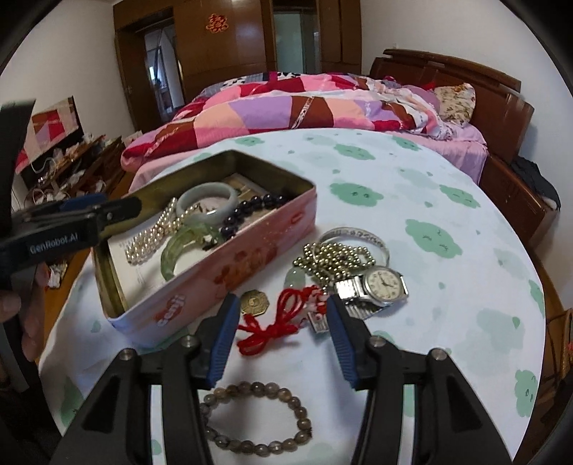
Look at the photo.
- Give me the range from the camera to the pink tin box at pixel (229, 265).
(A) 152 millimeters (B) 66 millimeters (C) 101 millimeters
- A
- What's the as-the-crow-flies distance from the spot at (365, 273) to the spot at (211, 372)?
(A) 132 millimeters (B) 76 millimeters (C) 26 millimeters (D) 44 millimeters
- A
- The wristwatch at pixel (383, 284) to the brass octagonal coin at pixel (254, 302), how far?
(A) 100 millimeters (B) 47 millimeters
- A
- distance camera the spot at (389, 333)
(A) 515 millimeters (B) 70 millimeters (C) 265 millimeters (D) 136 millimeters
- D
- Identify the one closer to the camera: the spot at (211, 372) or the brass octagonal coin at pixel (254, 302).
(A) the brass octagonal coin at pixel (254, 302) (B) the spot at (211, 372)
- B
